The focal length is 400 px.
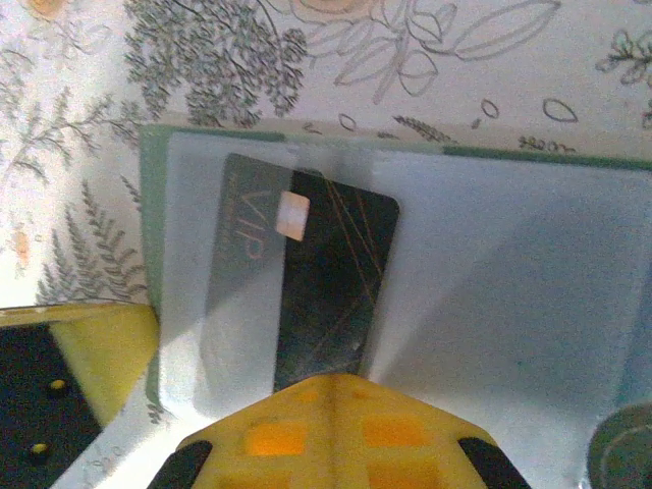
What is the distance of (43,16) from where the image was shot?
6.76 inches

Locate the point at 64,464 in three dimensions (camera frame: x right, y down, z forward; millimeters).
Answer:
(-75, 63, 112)

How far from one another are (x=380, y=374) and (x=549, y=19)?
83mm

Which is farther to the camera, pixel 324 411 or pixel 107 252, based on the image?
pixel 107 252

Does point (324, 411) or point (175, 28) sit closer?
point (324, 411)

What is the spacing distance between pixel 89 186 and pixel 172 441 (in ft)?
0.364

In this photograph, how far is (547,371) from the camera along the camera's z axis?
0.078m

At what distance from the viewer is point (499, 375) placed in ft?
0.270

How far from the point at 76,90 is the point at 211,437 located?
16.4cm

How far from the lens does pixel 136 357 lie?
13.4 cm

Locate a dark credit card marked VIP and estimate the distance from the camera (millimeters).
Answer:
(326,295), 99 millimeters

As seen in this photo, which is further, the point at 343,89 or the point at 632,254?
the point at 343,89

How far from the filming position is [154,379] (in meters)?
0.155

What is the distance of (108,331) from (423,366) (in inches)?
3.84

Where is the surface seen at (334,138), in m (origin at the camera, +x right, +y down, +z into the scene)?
(0.001, -0.028, 0.105)

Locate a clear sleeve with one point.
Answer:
[489, 285]

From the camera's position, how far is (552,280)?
76mm

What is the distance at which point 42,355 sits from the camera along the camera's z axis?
109mm

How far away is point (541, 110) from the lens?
8.0 centimetres
